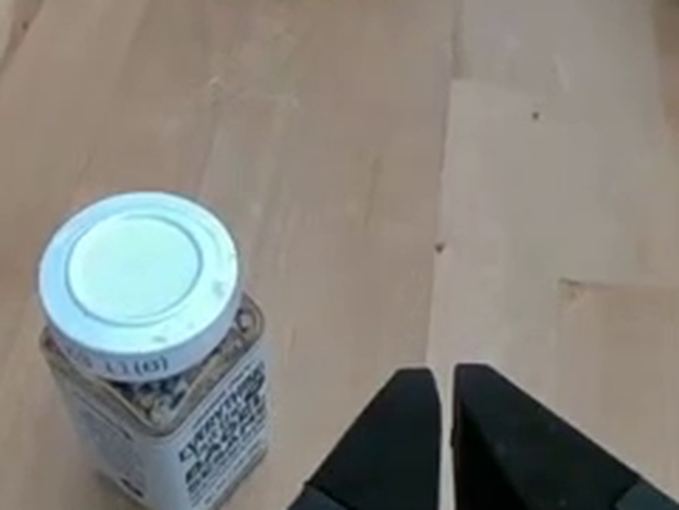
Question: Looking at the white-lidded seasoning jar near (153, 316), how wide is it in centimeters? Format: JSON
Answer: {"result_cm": 5.4}

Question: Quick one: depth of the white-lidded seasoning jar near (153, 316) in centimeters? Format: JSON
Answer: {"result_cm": 19.7}

